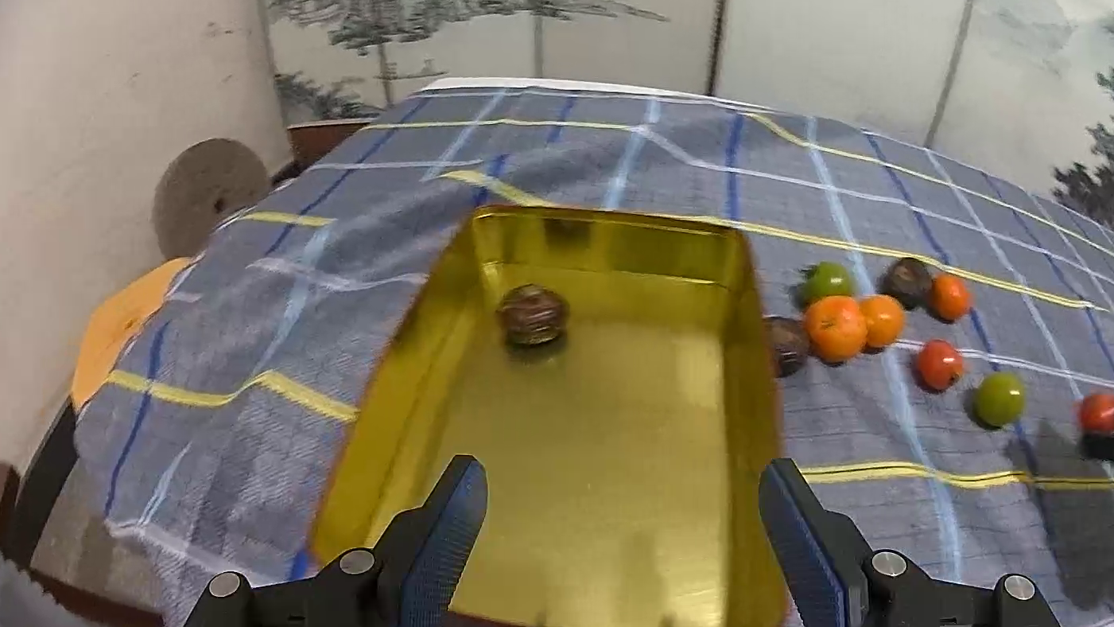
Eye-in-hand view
**Question:** In a Ken Burns effect going from the dark brown fruit @ (x=532, y=315) to the red tomato @ (x=938, y=365), does the view drift right or left?
**Answer:** right

**Question:** In this frame rotated by 180 degrees, is the dark brown fruit @ (x=532, y=315) to the right or left of the red tomato @ (x=938, y=365)?
**Answer:** right

